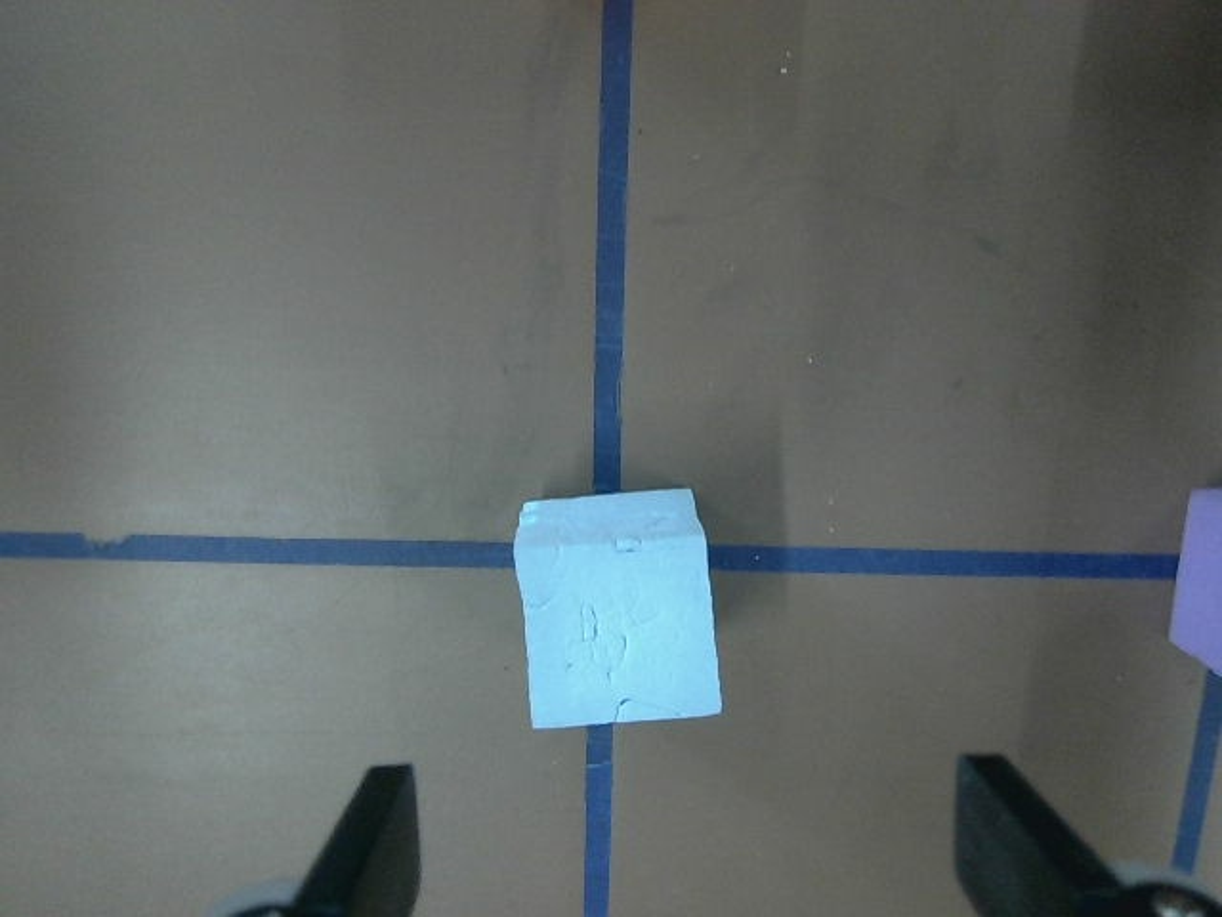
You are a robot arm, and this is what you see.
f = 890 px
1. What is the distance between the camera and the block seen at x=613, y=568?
26.4 cm.
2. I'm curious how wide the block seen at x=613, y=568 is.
5.5 cm.
